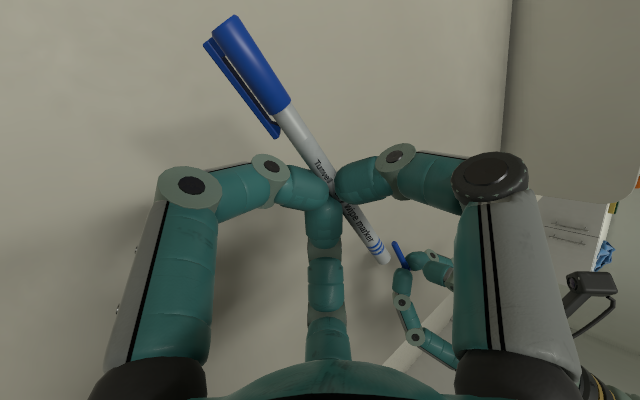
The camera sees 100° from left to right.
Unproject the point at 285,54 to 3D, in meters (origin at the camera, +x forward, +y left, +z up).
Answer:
(0.206, 0.026, 0.112)

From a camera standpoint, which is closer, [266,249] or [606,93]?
[266,249]

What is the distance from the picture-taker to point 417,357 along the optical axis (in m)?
2.22

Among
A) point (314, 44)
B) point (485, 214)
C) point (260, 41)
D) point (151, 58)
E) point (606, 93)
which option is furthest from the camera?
point (606, 93)

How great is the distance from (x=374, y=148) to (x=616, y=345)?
9.897 feet

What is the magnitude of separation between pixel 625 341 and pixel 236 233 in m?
3.08

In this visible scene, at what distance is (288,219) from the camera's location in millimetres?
237

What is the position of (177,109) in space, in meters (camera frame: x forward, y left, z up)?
(0.169, 0.090, 0.057)

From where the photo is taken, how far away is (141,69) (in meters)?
0.15

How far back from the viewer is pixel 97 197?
0.502ft

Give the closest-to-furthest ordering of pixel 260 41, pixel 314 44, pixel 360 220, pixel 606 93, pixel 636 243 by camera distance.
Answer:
pixel 360 220 < pixel 260 41 < pixel 314 44 < pixel 606 93 < pixel 636 243

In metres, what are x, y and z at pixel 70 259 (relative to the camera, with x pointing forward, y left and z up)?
(0.151, 0.140, -0.033)

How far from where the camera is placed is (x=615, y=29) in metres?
0.35

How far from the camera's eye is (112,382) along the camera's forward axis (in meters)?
0.04

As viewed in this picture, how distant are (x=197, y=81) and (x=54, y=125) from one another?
77mm

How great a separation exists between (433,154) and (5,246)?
0.670 feet

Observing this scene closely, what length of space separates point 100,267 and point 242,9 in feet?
0.61

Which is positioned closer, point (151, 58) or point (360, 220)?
point (360, 220)

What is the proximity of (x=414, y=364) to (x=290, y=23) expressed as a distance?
256.4 centimetres

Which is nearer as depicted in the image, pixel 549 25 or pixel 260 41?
pixel 260 41

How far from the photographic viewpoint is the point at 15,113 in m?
0.13

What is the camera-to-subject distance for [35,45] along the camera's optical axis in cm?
12.8

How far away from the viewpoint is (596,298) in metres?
2.02
